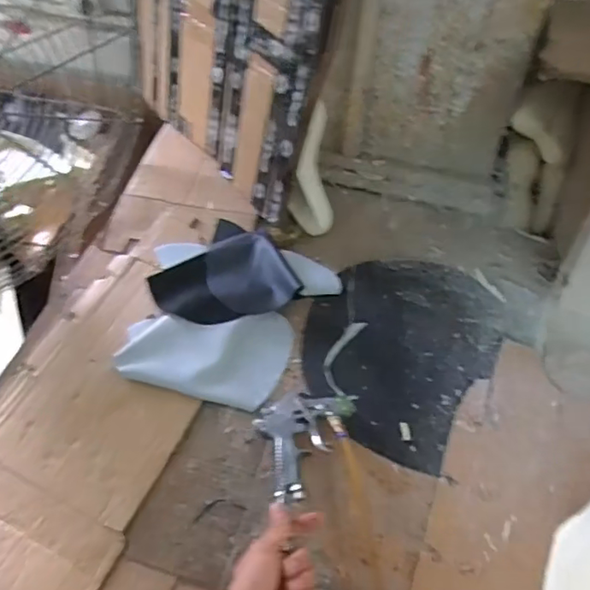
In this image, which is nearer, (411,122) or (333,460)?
(333,460)

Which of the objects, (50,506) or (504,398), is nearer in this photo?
(50,506)

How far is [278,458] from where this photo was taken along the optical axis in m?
0.70

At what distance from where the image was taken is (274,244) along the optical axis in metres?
0.92

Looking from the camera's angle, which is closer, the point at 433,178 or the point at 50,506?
the point at 50,506

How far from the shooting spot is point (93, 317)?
2.871 ft

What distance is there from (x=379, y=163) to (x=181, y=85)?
0.41 meters

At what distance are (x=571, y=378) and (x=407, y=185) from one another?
42.8 centimetres

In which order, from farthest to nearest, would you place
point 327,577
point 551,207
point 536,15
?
1. point 551,207
2. point 536,15
3. point 327,577

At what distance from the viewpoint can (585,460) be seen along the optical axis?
746 millimetres

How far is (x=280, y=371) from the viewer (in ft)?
2.70

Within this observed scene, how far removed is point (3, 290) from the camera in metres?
1.05

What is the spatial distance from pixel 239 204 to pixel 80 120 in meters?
0.63

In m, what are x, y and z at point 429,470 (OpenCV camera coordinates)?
(0.179, 0.234, 0.756)

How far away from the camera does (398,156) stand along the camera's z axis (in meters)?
1.00

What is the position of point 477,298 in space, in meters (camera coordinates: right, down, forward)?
(0.296, 0.006, 0.920)

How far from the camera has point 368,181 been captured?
1.04 m

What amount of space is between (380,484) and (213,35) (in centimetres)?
76.7

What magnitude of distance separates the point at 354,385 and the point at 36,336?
19.35 inches

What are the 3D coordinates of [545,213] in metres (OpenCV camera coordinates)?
(0.444, -0.144, 1.005)

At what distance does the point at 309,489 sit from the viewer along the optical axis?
2.360 feet

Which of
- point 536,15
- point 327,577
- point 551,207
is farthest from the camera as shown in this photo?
point 551,207

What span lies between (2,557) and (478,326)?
720mm
